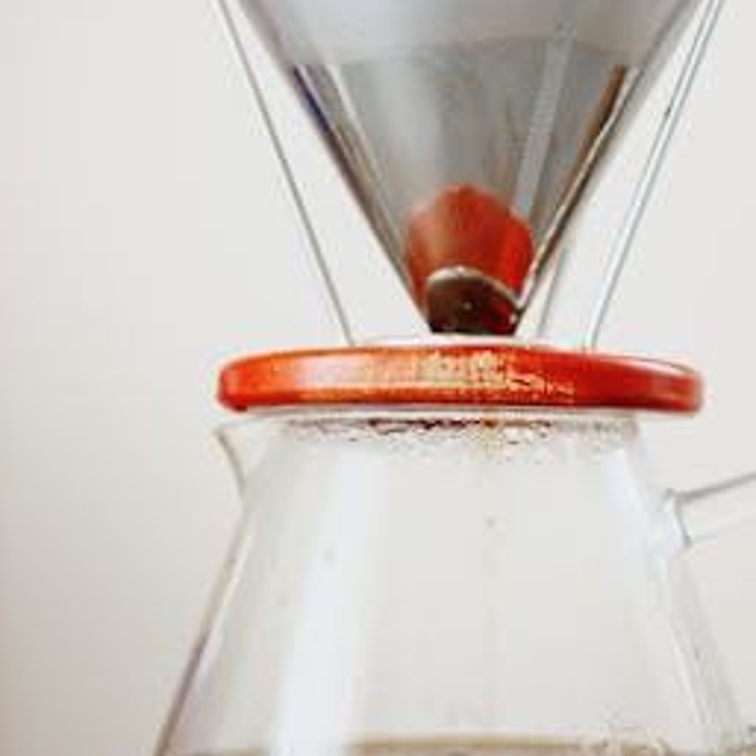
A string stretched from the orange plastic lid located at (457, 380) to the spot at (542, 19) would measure 7.5 cm.
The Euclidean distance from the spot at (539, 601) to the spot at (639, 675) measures 2.1 cm.
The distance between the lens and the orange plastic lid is 55.7 cm.
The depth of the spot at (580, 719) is 57.6 cm.
